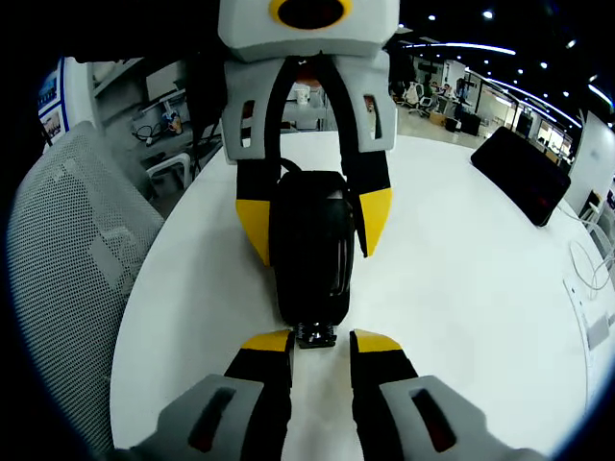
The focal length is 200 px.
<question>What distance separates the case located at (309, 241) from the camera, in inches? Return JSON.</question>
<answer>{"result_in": 3.8}</answer>
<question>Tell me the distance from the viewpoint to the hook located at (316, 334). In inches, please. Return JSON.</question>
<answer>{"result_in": 4.5}</answer>
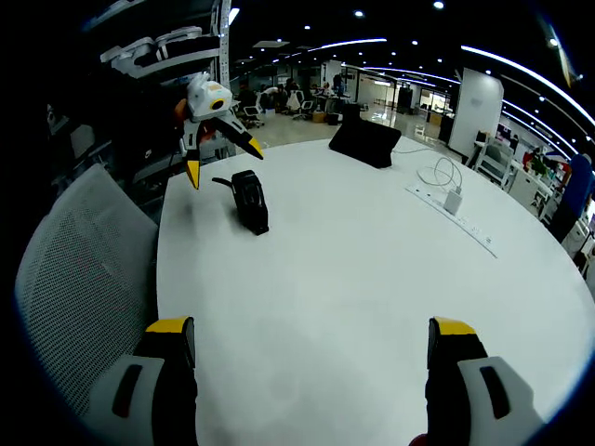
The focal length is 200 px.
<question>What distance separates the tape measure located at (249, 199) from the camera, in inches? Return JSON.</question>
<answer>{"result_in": 11.9}</answer>
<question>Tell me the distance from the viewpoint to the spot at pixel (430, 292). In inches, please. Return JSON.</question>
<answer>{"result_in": 9.3}</answer>
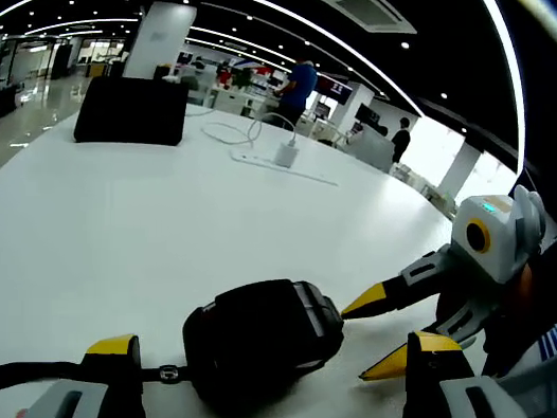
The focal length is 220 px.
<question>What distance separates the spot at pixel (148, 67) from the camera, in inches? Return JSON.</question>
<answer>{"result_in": 138.2}</answer>
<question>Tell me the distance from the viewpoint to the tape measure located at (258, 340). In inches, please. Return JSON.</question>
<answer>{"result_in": 2.5}</answer>
